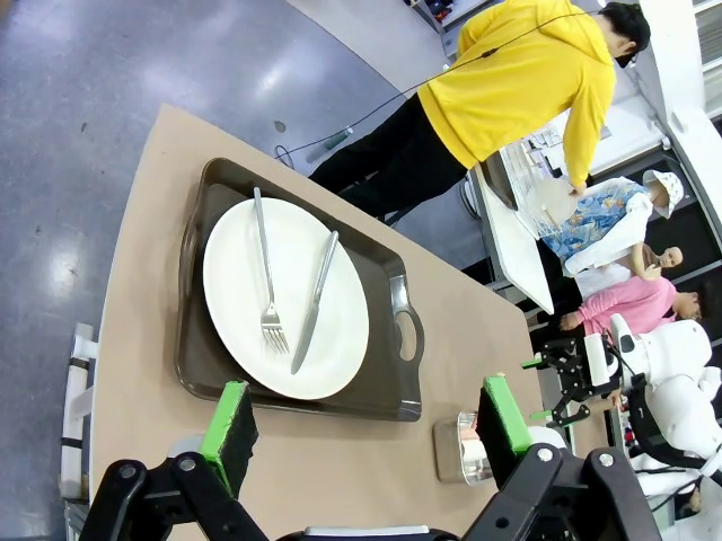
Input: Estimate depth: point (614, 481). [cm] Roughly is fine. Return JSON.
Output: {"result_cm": 8}
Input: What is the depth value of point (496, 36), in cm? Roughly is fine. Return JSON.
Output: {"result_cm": 95}
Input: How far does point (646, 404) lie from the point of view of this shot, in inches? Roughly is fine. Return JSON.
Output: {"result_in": 22}
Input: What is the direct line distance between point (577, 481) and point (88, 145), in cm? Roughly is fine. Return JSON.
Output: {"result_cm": 146}
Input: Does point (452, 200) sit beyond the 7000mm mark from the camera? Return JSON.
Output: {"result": false}
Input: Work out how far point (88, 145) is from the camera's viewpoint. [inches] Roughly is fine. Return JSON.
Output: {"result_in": 43}
